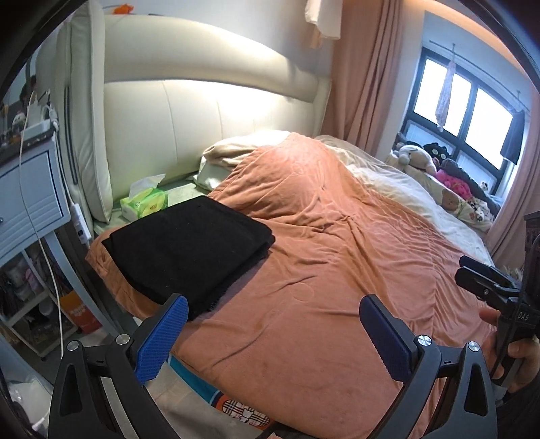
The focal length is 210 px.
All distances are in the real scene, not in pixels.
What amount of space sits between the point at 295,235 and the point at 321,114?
1.414 meters

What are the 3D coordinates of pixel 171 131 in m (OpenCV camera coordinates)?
(-0.347, -0.345, 0.599)

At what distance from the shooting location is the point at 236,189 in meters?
0.639

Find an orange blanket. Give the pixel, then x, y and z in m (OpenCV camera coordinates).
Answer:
(338, 253), at (0.179, 0.059, 0.558)

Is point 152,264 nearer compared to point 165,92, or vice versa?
point 152,264

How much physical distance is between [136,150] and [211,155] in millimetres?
272

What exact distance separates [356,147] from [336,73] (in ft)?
2.345

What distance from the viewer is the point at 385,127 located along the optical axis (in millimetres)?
1399

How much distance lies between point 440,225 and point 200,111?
1208 millimetres

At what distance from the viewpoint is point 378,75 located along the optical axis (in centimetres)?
114.6

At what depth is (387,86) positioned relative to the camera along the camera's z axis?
1195 mm

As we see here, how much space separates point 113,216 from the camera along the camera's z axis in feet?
1.653

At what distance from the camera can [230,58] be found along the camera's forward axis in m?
0.643

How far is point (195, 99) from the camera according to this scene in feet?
2.033

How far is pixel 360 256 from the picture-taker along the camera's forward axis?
0.554 meters

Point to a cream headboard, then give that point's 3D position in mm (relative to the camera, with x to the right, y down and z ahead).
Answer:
(209, 111), at (-247, -473, 702)

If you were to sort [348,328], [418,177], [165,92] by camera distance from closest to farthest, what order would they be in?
[348,328], [165,92], [418,177]

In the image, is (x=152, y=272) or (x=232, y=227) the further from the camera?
(x=232, y=227)

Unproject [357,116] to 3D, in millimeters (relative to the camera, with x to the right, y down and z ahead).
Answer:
(667, -914, 1385)

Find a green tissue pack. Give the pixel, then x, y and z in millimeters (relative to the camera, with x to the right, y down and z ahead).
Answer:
(145, 203), at (-355, -82, 507)
